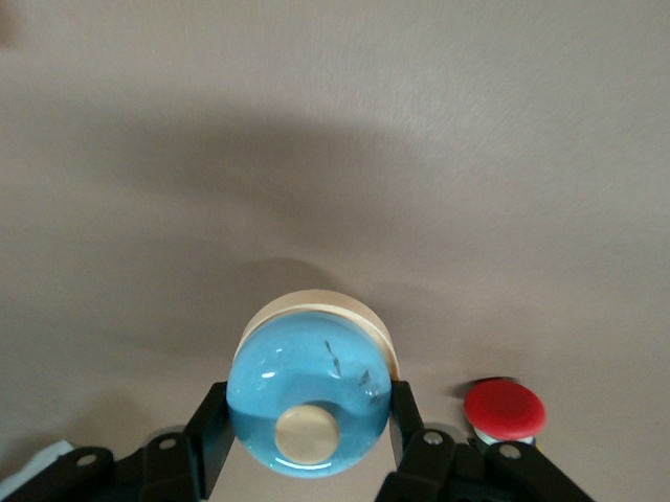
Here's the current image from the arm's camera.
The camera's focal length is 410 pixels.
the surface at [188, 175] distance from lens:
18 cm
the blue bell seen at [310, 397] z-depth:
12 cm
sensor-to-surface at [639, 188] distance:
19 cm
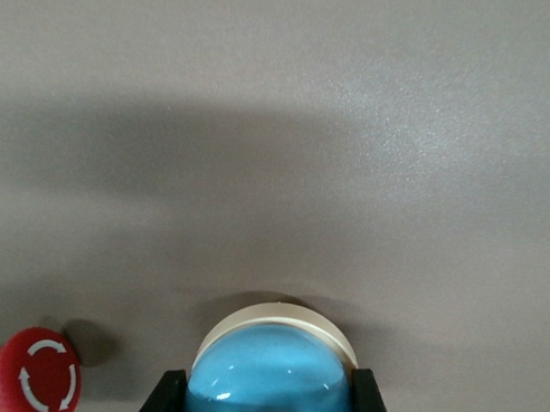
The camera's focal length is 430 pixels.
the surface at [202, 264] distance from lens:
17 cm
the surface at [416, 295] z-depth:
16 cm
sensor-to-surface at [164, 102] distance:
16 cm
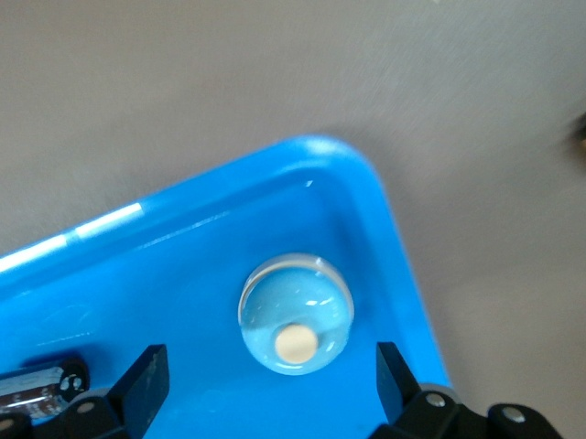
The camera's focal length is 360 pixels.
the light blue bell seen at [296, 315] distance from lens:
17 cm
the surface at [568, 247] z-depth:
20 cm
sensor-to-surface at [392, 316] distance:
18 cm
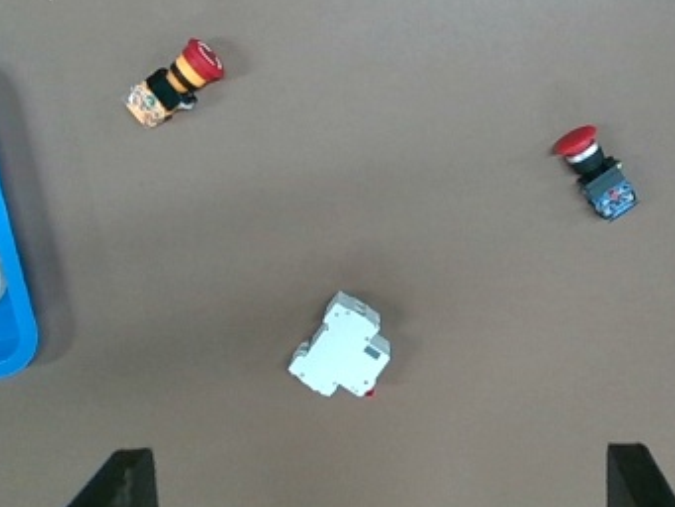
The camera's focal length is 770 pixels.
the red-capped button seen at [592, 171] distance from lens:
63 cm
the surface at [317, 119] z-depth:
65 cm
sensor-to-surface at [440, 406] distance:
70 cm
